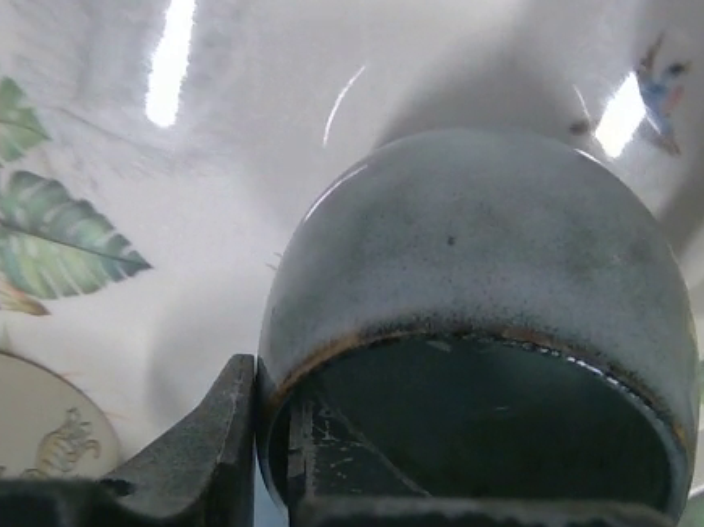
From the viewpoint of this shot, is the dark grey cup at (479, 275) under 6 cm away?
no
Point (510, 37) is less than 8 cm from camera, true?
no
From the camera, how far is point (654, 109)? No need to be exact. Tell me briefly.
The camera sees point (654, 109) at a depth of 18 cm.
What's the distance from my viewpoint to point (2, 113)? No need to be exact. Tell me briefly.
The distance from the camera to point (2, 113) is 20 cm.
For point (122, 125) and point (491, 18), which is farther from the camera? Tell me briefly.
Out of point (122, 125) and point (491, 18), the one further from the camera is point (122, 125).
